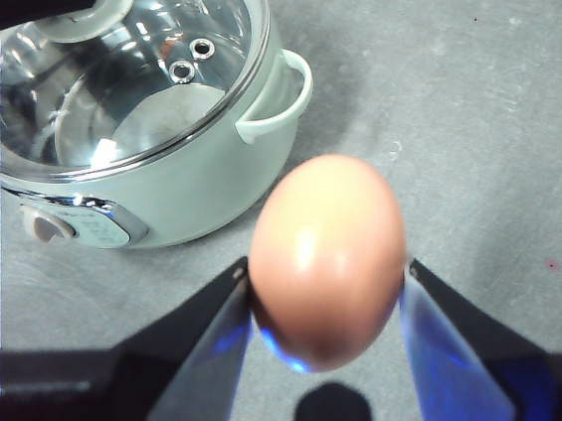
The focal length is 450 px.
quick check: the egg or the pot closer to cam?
egg
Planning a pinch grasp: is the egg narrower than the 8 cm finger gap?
yes
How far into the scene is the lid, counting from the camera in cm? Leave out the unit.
43.3
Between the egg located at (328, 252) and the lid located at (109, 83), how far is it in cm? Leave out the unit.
40.6
